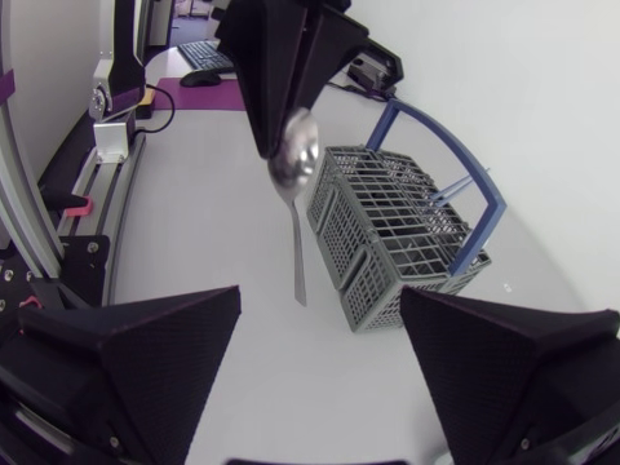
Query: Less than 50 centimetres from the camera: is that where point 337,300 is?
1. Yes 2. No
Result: 1.
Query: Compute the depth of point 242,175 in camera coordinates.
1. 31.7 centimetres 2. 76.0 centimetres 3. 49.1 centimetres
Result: 3.
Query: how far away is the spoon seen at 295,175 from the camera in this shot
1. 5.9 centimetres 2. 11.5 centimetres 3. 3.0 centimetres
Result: 2.
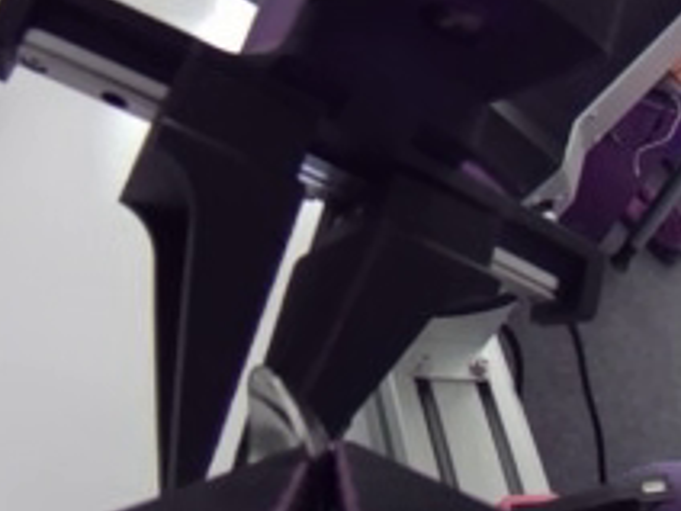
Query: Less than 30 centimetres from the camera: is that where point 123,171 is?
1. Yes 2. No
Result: 2.
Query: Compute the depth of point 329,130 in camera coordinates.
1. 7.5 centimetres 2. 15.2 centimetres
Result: 2.
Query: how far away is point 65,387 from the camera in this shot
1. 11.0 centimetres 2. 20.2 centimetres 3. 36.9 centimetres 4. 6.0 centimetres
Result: 3.
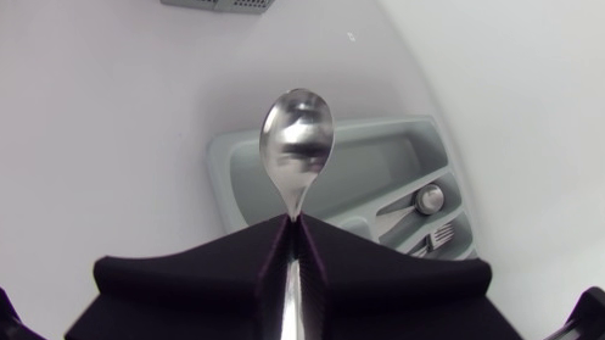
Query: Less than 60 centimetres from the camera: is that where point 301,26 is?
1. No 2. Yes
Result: 2.
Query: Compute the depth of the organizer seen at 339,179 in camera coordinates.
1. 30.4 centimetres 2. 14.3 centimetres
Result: 1.
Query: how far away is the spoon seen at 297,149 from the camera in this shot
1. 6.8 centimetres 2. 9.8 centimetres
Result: 2.
